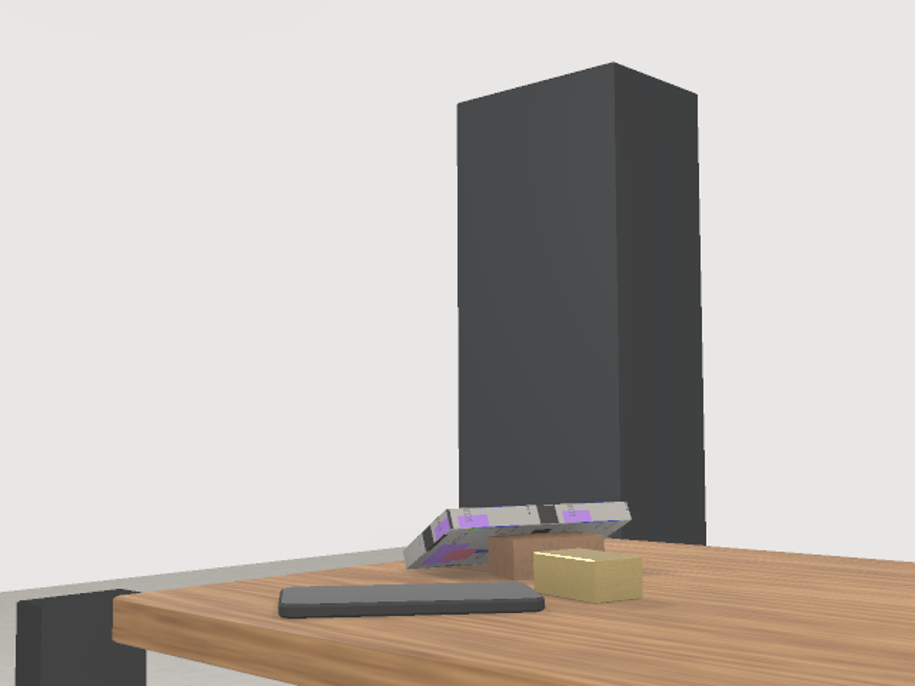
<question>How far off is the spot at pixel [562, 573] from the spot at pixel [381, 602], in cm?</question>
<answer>12.8</answer>
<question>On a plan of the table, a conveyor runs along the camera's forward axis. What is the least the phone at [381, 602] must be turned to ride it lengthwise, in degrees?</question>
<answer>83</answer>
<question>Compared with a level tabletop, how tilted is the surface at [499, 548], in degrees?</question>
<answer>90</answer>
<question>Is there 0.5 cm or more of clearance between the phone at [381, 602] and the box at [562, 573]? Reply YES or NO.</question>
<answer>YES.</answer>
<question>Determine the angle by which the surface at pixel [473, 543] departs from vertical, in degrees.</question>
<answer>64</answer>
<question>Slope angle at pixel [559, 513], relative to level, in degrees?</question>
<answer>64</answer>
